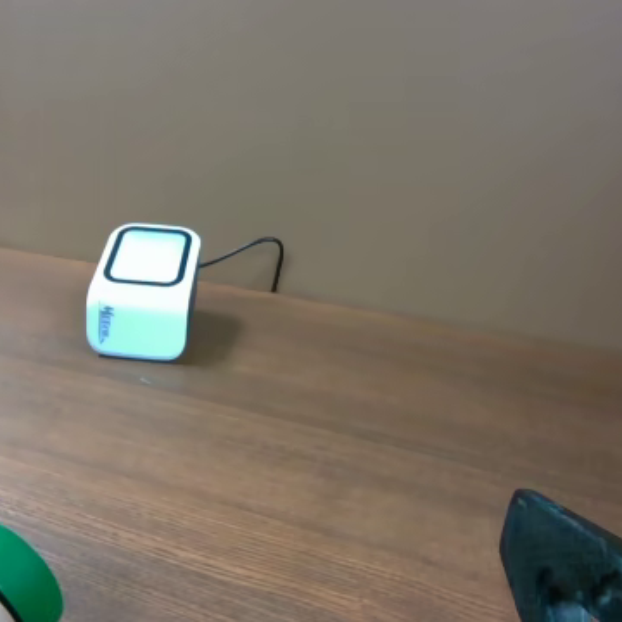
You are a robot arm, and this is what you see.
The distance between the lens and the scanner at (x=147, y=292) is 48.5 centimetres.
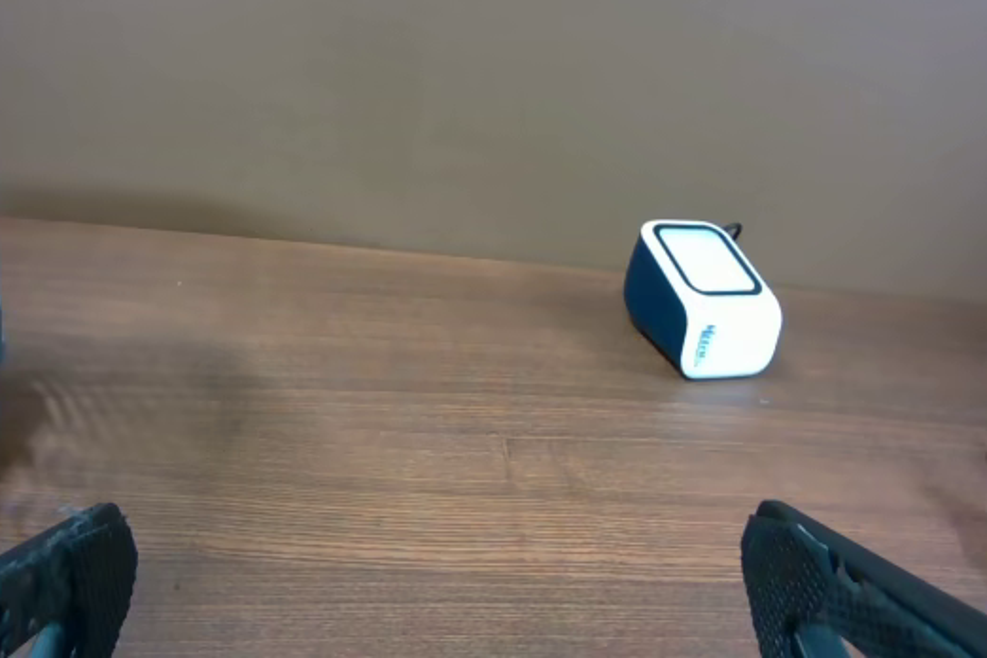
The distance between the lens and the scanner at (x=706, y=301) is 45.9 centimetres.
